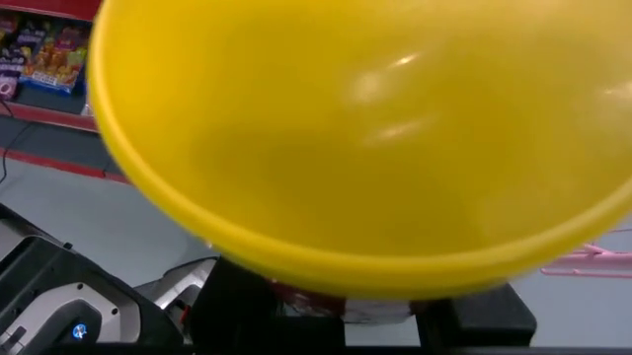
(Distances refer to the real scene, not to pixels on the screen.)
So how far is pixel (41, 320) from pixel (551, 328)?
I get 137.6 cm.
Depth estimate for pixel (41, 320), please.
I'd say 39.2 cm.
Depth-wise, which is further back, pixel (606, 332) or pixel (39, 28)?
Pixel (606, 332), I'd say.
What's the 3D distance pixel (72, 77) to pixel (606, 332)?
My estimate is 179.2 cm.
